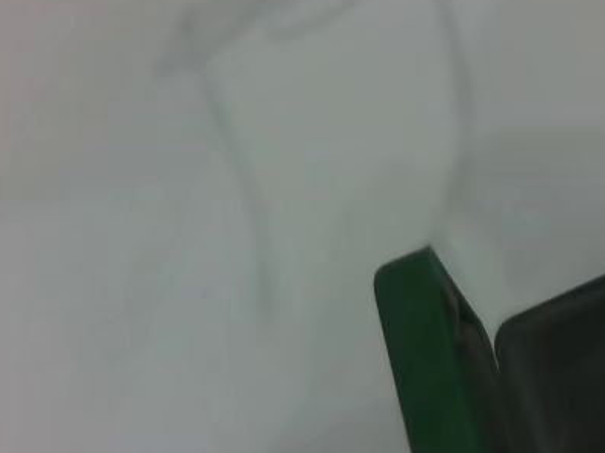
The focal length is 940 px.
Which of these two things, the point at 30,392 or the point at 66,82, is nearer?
the point at 30,392

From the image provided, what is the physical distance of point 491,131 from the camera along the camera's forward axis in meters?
0.315

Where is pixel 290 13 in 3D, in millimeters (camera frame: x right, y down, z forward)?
(-5, -87, 392)

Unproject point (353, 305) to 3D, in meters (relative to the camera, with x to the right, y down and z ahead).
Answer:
(0.017, 0.027, 0.318)

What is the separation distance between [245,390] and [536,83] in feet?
0.472

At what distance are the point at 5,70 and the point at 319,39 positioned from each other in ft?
0.638

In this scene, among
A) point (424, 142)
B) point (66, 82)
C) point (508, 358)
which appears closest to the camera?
point (508, 358)

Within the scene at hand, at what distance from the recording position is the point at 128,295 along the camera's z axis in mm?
380

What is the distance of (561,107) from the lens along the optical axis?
305 mm

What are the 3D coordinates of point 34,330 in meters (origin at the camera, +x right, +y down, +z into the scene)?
(-0.115, 0.045, 0.403)

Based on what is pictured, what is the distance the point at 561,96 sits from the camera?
1.005 feet

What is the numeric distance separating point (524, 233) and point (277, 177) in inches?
4.11

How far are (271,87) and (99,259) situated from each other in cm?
10.3

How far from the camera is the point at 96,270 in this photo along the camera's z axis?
0.396 m

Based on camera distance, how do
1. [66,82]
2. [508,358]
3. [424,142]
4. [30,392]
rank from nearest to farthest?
1. [508,358]
2. [424,142]
3. [30,392]
4. [66,82]

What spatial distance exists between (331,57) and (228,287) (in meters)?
0.098

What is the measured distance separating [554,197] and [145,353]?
166 mm

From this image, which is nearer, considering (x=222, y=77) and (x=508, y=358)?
(x=508, y=358)

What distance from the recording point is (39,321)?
40.3 centimetres

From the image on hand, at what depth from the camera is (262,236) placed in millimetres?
353

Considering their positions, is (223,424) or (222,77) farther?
(222,77)

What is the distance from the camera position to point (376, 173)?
1.099ft

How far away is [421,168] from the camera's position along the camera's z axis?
0.325 meters
